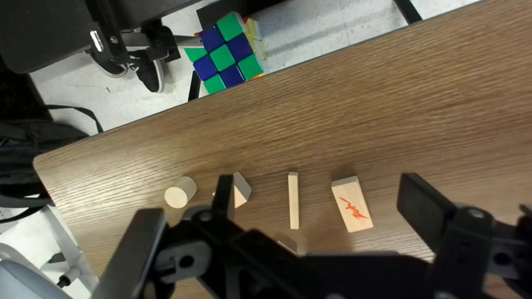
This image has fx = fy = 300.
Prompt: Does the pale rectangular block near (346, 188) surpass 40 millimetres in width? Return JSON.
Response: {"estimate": false}

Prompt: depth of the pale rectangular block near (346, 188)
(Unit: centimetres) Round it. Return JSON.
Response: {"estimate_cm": 33}

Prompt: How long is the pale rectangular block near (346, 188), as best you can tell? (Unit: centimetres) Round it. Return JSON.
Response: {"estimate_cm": 6}

